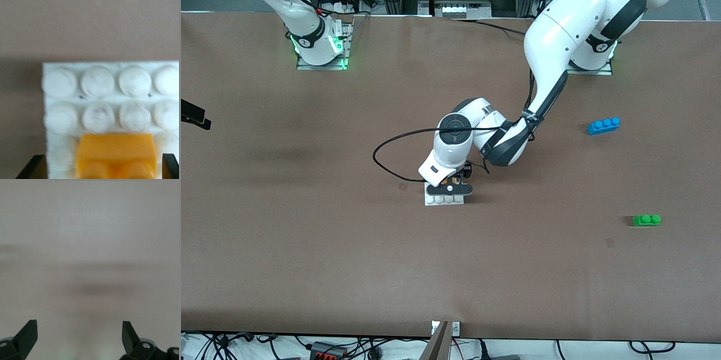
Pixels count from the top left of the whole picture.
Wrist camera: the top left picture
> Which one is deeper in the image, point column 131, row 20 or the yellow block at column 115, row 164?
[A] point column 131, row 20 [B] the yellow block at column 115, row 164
[A]
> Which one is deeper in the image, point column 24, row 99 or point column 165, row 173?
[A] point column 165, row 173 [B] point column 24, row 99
[B]
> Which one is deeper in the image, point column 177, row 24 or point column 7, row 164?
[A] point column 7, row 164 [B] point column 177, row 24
[A]
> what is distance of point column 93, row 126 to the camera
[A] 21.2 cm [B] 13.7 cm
[A]
